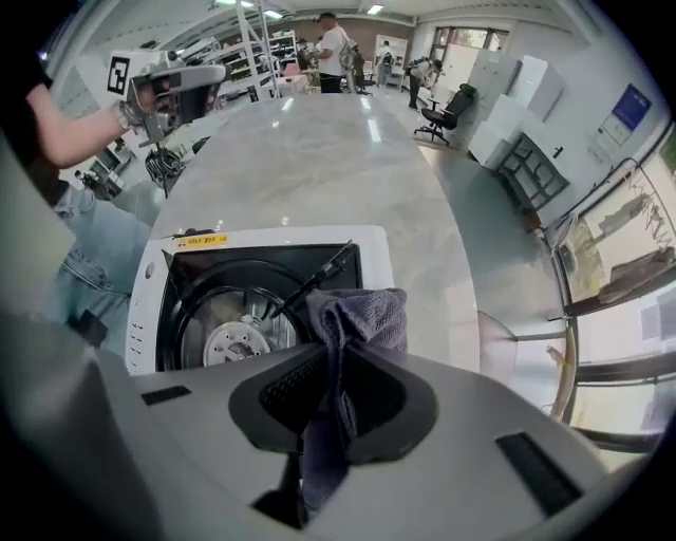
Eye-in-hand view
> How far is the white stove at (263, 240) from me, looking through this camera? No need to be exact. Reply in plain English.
The white stove at (263, 240) has a depth from the camera of 146 mm.
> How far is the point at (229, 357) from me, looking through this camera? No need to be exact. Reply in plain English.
The point at (229, 357) has a depth from the camera of 113 mm.
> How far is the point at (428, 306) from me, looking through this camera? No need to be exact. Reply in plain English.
The point at (428, 306) has a depth from the camera of 209 mm.
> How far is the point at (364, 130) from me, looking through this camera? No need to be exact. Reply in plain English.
The point at (364, 130) has a depth from the camera of 369 mm.
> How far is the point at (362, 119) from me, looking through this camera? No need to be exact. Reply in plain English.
The point at (362, 119) has a depth from the camera of 397 mm.
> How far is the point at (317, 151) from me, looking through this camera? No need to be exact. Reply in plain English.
The point at (317, 151) has a depth from the camera of 325 mm.
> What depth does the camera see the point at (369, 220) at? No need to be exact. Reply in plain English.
The camera is separated from the point at (369, 220) by 256 mm.
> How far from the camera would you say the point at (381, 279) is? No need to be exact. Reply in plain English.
The camera's distance to the point at (381, 279) comes out to 138 mm.
